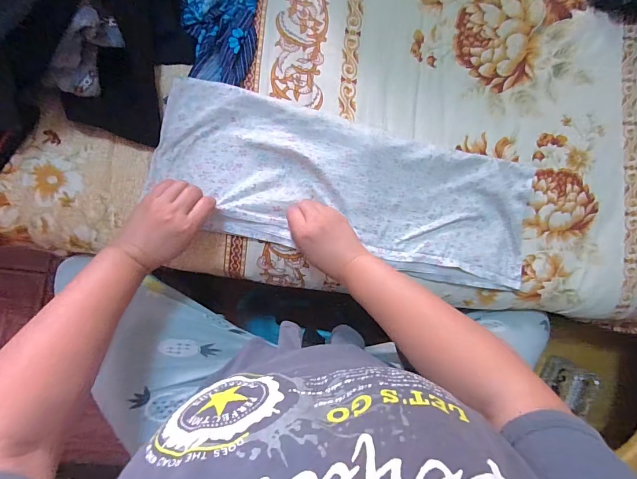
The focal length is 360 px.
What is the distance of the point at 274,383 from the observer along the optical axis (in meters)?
0.271

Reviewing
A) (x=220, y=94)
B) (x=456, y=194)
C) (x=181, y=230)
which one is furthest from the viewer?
(x=456, y=194)

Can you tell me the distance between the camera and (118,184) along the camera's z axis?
0.461 metres

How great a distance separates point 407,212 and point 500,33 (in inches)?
13.36

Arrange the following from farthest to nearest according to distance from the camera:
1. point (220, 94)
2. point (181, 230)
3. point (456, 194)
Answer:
point (456, 194) > point (220, 94) > point (181, 230)

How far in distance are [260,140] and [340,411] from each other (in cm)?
34.9

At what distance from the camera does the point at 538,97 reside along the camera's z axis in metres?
0.566

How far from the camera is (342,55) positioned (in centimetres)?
51.9

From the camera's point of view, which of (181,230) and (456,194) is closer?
(181,230)

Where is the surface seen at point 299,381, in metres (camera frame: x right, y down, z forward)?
(-0.015, 0.111, 0.283)

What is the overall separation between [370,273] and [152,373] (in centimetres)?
30.2

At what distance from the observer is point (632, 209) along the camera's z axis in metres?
0.562

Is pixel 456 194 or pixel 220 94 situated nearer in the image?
pixel 220 94

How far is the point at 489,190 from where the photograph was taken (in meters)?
0.522

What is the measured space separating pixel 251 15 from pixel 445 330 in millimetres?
475

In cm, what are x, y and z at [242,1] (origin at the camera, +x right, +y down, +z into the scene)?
(-10.6, -33.2, 49.1)

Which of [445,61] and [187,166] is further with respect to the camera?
[445,61]

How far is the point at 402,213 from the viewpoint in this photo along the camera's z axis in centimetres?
51.4

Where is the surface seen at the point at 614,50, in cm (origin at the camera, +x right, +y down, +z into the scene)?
(49.1, -31.4, 58.6)

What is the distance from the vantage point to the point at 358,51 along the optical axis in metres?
0.525

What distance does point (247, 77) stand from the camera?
0.487 m

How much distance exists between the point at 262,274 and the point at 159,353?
165mm

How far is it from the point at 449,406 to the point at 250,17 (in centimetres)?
52.2
